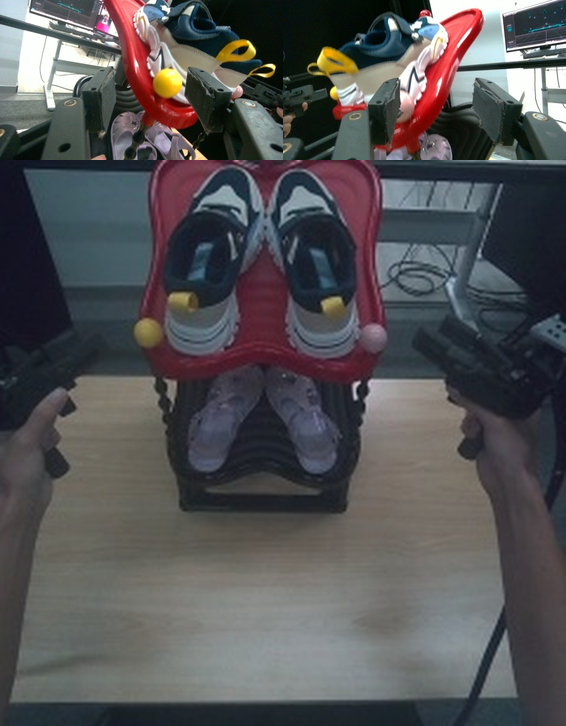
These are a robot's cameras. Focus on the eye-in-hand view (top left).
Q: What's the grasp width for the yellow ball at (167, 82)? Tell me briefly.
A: 33 mm or so.
